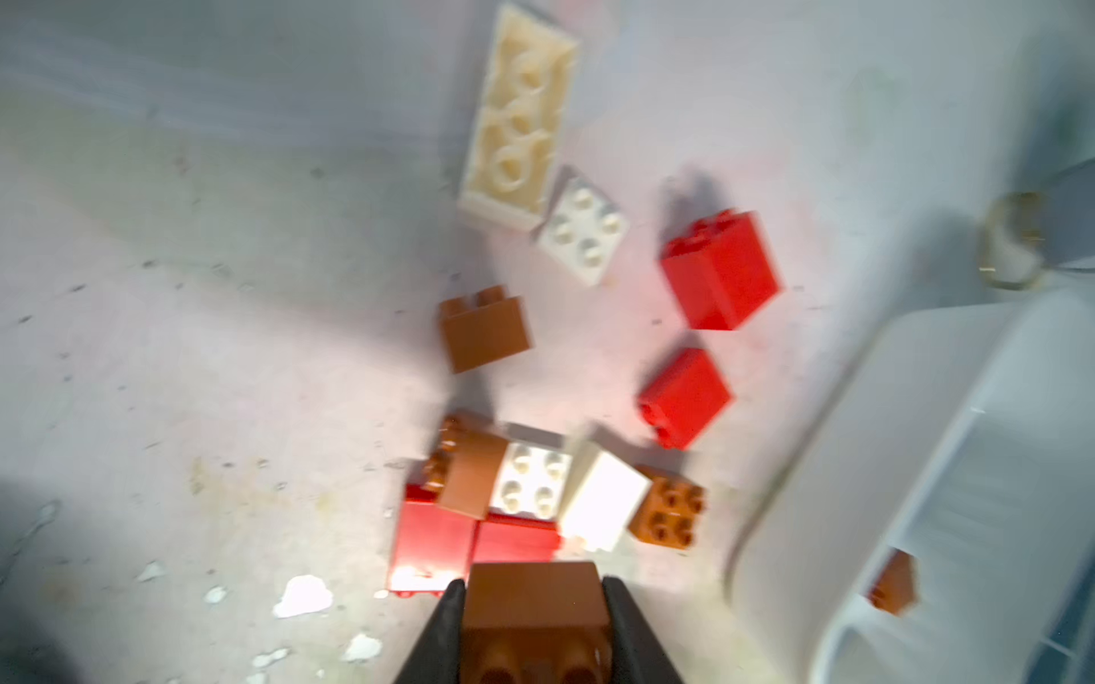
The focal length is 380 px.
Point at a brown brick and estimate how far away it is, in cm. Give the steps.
Position in the image: (485, 336)
Endpoints: (443, 339), (522, 316)
Size in the image = sqrt((522 - 443)**2 + (339 - 316)**2) = 82 px
Real size ~ 3.0 cm
Distance from the camera = focal length * real size / size in the image = 380 * 3.0 / 82 = 13.9 cm
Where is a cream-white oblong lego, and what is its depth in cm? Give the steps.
Position in the image: (534, 53)
Endpoints: (478, 110), (560, 127)
Size in the image = sqrt((560 - 478)**2 + (127 - 110)**2) = 84 px
Real size ~ 3.2 cm
Distance from the camera = focal length * real size / size in the image = 380 * 3.2 / 84 = 14.5 cm
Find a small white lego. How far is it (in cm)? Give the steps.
Position in the image: (583, 231)
Endpoints: (565, 266), (603, 196)
Size in the image = sqrt((603 - 565)**2 + (266 - 196)**2) = 80 px
Real size ~ 3.4 cm
Distance from the camera = focal length * real size / size in the image = 380 * 3.4 / 80 = 16.1 cm
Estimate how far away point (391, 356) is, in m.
0.16
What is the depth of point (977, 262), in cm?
26.4
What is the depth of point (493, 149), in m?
0.14
